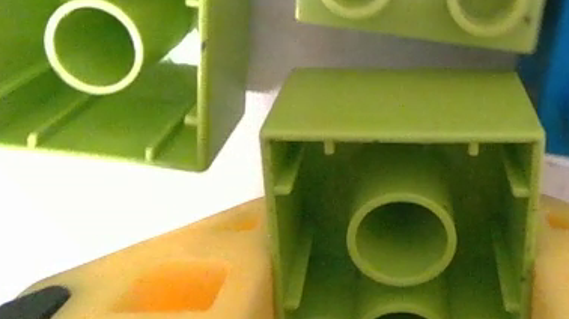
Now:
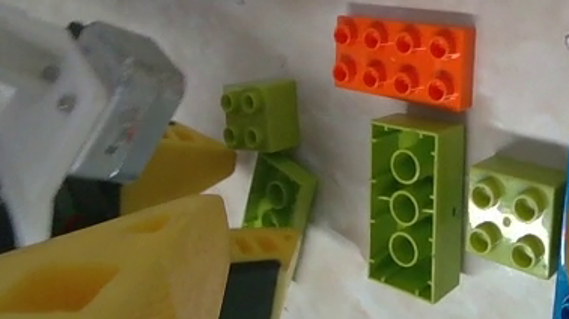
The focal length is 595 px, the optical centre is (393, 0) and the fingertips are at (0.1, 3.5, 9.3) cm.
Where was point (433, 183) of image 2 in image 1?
out of view
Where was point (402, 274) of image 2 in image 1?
[96, 115]
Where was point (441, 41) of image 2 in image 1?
out of view
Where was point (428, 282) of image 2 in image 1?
[184, 119]
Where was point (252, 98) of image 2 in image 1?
out of view
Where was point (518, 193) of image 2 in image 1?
out of view
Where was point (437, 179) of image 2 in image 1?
out of view
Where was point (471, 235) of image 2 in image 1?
out of view
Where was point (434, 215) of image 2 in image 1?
out of view
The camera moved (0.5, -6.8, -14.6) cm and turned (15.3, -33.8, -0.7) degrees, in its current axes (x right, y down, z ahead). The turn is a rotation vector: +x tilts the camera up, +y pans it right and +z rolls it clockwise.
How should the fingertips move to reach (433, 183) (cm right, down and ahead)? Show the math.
Match in image 1: out of view, so can't triangulate
Depth by eye ~ 21.5 cm
Right of the camera = (x - centre x) * depth / focal length = (433 - 393) * 21.5 / 595 = 1.4 cm
Down from the camera = (y - centre y) * depth / focal length = (183 - 0) * 21.5 / 595 = 6.6 cm
From the fingertips = (right, down, depth) - fingertips = (1.4, 6.6, 21.5) - (0.1, 3.5, 9.3) = (1.3, 3.1, 12.2) cm
Between the fingers? no
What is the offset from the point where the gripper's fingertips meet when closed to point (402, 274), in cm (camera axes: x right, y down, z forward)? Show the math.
Match in image 1: (96, 115)
Lens distortion: small
Corrected for the turn = (96, 115) rotated by (-15.3, 33.8, 0.7) degrees = (460, 273)
Parallax in x = 460 - 402 = 58 px
Pixels from centre = 460 - 393 = 67 px
Depth = (focal length * move right - pixels from centre * move ahead) / parallax = (595 * 0.5 - 67 * (-14.6)) / 58 = (297.5 - (-978.2)) / 58 = 1275.7 / 58 = 22.0 cm
Right of the camera = (x - centre x) * depth / focal length = (402 - 393) * 22.0 / 595 = 0.3 cm
Down from the camera = (y - centre y) * depth / focal length = (274 - 0) * 22.0 / 595 = 10.1 cm
From the fingertips = (right, down, depth) - fingertips = (0.3, 10.1, 22.0) - (0.1, 3.5, 9.3) = (0.2, 6.6, 12.7) cm
Between the fingers? no
